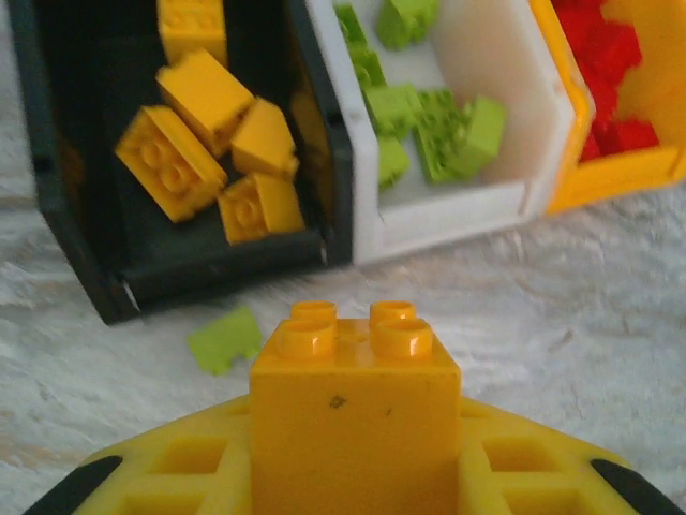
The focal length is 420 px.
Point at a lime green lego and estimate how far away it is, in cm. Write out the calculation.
Location: (232, 337)
Edges: (196, 358), (257, 325)
Apparent span = √((257 - 196)² + (358 - 325)²) = 69 px
True span ≈ 3.3 cm
Depth = focal length · true span / apparent span = 420 · 3.3 / 69 = 20.1 cm
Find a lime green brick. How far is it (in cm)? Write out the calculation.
Location: (393, 161)
Edges: (394, 138), (394, 182)
Apparent span = 182 - 138 = 44 px
True span ≈ 2.4 cm
Depth = focal length · true span / apparent span = 420 · 2.4 / 44 = 22.9 cm
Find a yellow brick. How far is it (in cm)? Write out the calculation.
Location: (167, 160)
Edges: (134, 119), (206, 206)
Apparent span = √((206 - 134)² + (206 - 119)²) = 113 px
True span ≈ 5.4 cm
Depth = focal length · true span / apparent span = 420 · 5.4 / 113 = 20.1 cm
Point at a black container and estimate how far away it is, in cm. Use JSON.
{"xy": [89, 56], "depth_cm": 23.2}
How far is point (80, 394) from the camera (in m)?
0.205
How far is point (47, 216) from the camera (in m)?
0.151
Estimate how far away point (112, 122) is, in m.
0.234
